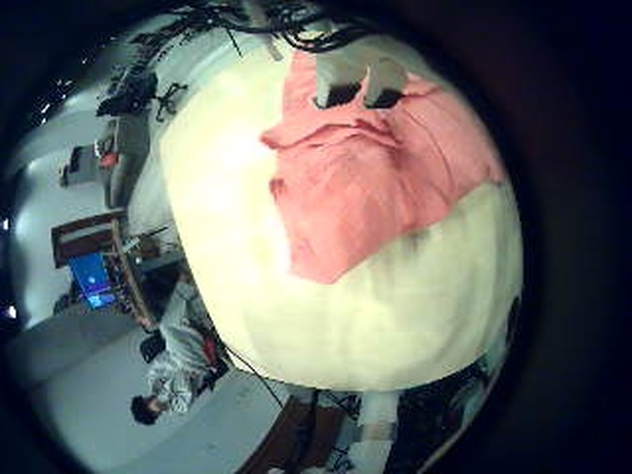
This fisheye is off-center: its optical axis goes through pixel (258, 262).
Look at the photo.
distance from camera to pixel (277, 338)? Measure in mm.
about 281 mm
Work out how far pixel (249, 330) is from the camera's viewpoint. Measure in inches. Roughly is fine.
about 13 in
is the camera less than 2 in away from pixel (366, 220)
no
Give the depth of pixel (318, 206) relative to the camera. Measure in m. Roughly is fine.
about 0.11 m
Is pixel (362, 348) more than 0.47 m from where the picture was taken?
no
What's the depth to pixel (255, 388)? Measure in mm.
about 1438 mm
